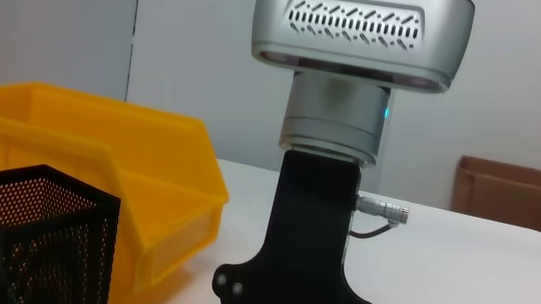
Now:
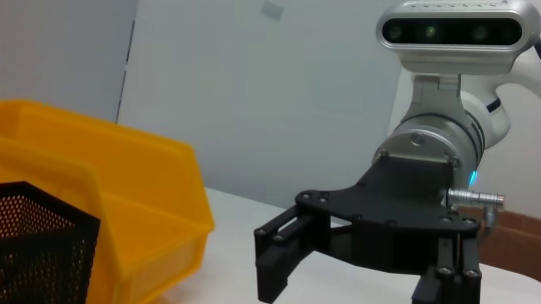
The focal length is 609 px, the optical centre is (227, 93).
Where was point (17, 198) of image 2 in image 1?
[38, 181]
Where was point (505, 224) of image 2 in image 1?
[515, 178]
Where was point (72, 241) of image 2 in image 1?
[95, 220]
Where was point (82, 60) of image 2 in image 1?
[89, 40]
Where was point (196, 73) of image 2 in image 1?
[202, 46]
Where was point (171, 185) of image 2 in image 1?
[185, 159]
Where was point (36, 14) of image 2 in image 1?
out of view
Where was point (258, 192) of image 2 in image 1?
[270, 160]
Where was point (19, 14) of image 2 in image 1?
out of view
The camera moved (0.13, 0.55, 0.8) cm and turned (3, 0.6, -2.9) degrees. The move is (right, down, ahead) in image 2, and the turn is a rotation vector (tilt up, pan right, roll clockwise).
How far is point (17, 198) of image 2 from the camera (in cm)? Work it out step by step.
Same point in image 1: (38, 181)
Lens distortion: small
Corrected for the turn = (38, 181) rotated by (-3, -0.6, 2.9) degrees = (24, 204)
Disparity in x = 24 - 17 = 7 px, too small to triangulate
Depth by eye ≈ 35.9 cm
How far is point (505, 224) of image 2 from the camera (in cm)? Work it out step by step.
Same point in image 1: (515, 178)
Lens distortion: small
Corrected for the turn = (515, 178) rotated by (-3, -0.6, 2.9) degrees = (504, 225)
Disparity in x = 504 - 505 = -1 px, too small to triangulate
Depth by eye ≈ 238.9 cm
